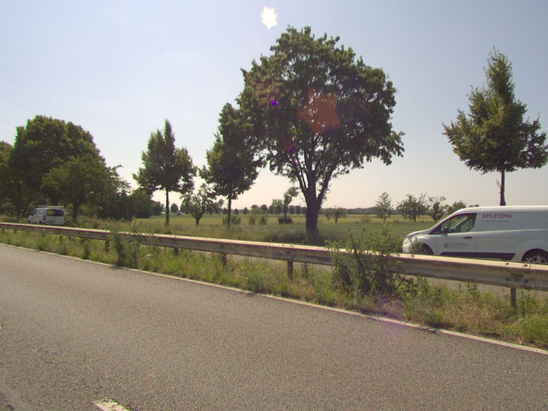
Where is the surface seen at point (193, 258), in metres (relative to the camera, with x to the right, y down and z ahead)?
(-1.78, 1.14, 9.53)

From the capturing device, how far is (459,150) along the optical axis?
18908 mm

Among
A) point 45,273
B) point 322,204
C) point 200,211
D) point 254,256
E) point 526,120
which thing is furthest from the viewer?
point 200,211

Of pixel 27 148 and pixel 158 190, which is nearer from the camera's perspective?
pixel 158 190

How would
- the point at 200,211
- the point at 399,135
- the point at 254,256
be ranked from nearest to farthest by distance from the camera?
the point at 254,256, the point at 399,135, the point at 200,211

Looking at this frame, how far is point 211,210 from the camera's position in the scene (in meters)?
61.0

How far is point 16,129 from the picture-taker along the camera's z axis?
5763 centimetres

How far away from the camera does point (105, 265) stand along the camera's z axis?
11.0 metres

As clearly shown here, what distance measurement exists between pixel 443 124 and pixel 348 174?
7496mm

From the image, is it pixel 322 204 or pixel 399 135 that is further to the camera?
pixel 399 135

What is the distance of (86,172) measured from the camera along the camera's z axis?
4883 cm

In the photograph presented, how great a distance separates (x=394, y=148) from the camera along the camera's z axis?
28.3m

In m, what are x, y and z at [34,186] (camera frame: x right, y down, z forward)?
(-31.46, -2.50, 57.77)

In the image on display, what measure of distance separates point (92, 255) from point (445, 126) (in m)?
16.5

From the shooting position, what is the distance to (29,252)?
582 inches

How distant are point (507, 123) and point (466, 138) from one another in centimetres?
182

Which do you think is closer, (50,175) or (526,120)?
(526,120)

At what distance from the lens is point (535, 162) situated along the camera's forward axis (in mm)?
18044

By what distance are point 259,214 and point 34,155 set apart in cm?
3201

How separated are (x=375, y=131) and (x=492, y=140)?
5473mm

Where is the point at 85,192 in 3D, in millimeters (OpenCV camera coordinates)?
(-20670, -1472, 47731)

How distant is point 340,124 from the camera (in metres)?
19.5

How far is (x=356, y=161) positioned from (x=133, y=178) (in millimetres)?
24423
